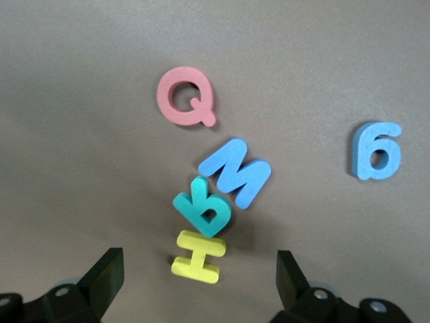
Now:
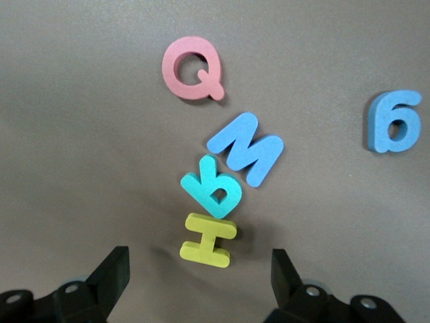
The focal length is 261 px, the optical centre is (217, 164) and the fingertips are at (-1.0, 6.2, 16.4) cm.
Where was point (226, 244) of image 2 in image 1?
[215, 260]
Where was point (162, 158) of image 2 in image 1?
[156, 178]
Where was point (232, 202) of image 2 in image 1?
[221, 222]
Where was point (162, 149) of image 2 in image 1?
[156, 169]
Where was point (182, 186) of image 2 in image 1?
[174, 205]
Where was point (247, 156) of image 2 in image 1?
[236, 180]
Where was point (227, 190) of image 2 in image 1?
[217, 210]
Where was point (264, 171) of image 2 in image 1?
[252, 194]
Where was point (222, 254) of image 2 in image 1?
[211, 270]
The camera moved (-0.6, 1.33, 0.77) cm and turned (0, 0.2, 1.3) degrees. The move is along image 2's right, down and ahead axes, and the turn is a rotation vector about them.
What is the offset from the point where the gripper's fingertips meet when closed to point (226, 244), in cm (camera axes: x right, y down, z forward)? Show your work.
Same point in image 1: (215, 260)
Lens distortion: small
Corrected for the turn = (215, 260) rotated by (0, -0.2, -1.3) degrees = (216, 260)
Parallax in y = 260 - 244 = 16 px
Pixels from centre = 260 - 164 = 96 px
Depth = (focal length × move down - pixels from centre × move ahead) / parallax = (261 × 1.33 - 96 × 0.77) / 16 = (347.13 - 73.92) / 16 = 273.21 / 16 = 17.1 cm
Right of the camera = (x - centre x) × depth / focal length = (226 - 217) × 17.1 / 261 = 0.6 cm
Down from the camera = (y - centre y) × depth / focal length = (244 - 164) × 17.1 / 261 = 5.2 cm
Offset = (right, down, depth) - fingertips = (0.6, 5.2, 17.1) - (-1.0, 6.2, 16.4) = (1.6, -1.0, 0.7) cm
Would the fingertips close on that exact spot? maybe
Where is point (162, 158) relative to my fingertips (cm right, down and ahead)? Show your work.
Same point in image 1: (156, 178)
Lens distortion: small
Corrected for the turn = (156, 178) rotated by (0, -0.2, -1.3) degrees = (155, 179)
Parallax in y = 179 - 158 = 21 px
Pixels from centre = 179 - 164 = 15 px
Depth = (focal length × move down - pixels from centre × move ahead) / parallax = (261 × 1.33 - 15 × 0.77) / 21 = (347.13 - 11.55) / 21 = 335.58 / 21 = 16.0 cm
Right of the camera = (x - centre x) × depth / focal length = (162 - 217) × 16.0 / 261 = -3.4 cm
Down from the camera = (y - centre y) × depth / focal length = (158 - 164) × 16.0 / 261 = -0.4 cm
Offset = (right, down, depth) - fingertips = (-3.4, -0.4, 16.0) - (-1.0, 6.2, 16.4) = (-2.4, -6.6, -0.4) cm
Would the fingertips close on that exact spot? no
